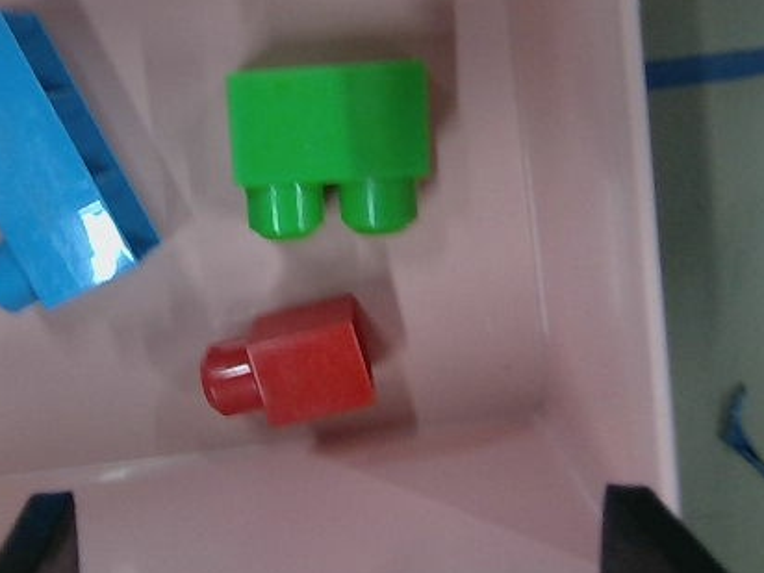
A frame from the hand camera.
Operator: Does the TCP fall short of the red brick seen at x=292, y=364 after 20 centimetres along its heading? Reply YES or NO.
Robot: NO
